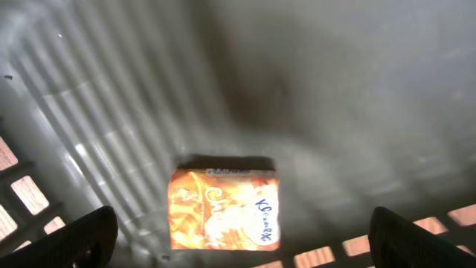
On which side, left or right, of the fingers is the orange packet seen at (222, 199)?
left
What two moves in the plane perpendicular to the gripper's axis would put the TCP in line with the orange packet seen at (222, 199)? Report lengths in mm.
left by 10, down by 35
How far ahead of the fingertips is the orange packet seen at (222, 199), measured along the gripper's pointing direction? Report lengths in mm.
52
